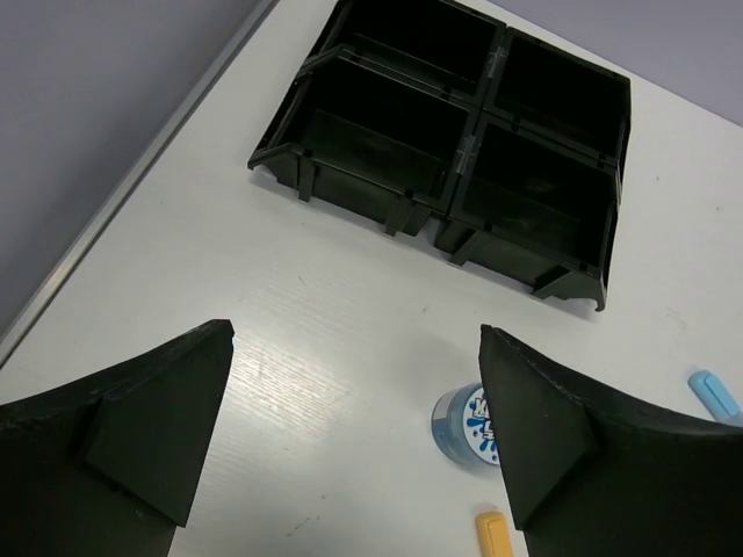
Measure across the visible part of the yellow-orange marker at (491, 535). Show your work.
Real size ≈ 2.4 cm
Edge pixels: (478, 538), (508, 532)
Size in pixels = sqrt((508 - 478)^2 + (538 - 532)^2) = 31 px
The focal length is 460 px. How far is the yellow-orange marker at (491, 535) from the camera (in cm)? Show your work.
Distance from the camera = focal length * real size / size in pixels = 460 * 2.4 / 31 = 35.6 cm
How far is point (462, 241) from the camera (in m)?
0.413
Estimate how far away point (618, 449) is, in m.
0.065
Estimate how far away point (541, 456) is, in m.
0.094
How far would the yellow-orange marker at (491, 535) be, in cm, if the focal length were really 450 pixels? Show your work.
Distance from the camera = focal length * real size / size in pixels = 450 * 2.4 / 31 = 34.8 cm
